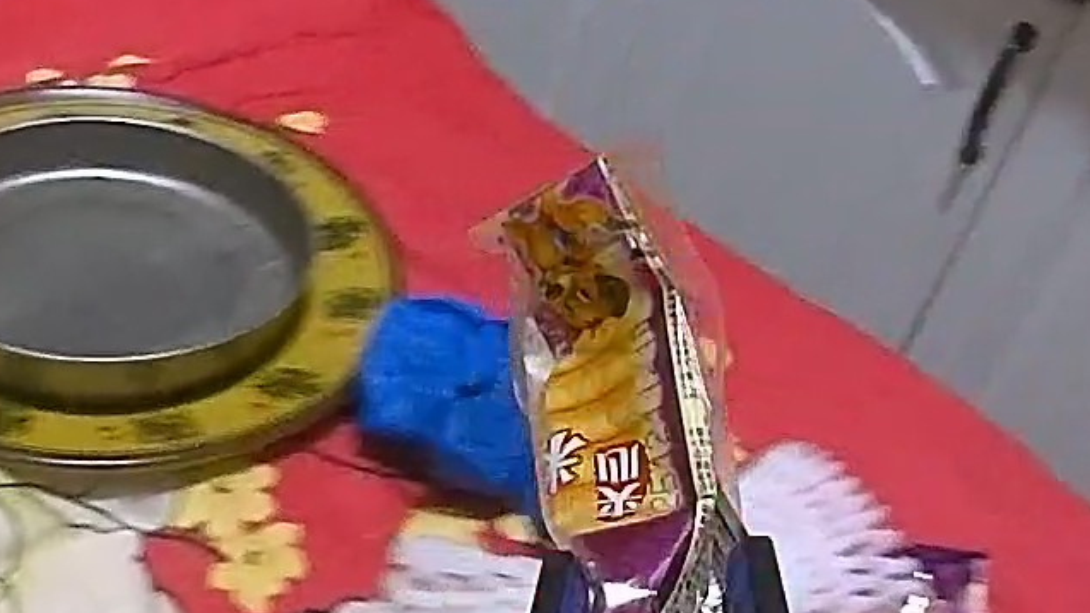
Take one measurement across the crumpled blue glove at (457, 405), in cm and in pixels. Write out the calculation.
Physical size ≈ 5.0 cm
Opposite edges: (433, 481), (487, 311)
Size in pixels = √((487 − 433)² + (481 − 311)²) = 178 px
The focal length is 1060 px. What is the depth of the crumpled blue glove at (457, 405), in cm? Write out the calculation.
Depth = focal length × physical size / size in pixels = 1060 × 5.0 / 178 = 29.8 cm
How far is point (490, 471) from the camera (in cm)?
26.9
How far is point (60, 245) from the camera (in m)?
0.30
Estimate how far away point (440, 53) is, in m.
0.48
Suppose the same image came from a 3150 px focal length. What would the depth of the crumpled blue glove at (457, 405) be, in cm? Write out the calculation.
Depth = focal length × physical size / size in pixels = 3150 × 5.0 / 178 = 88.5 cm
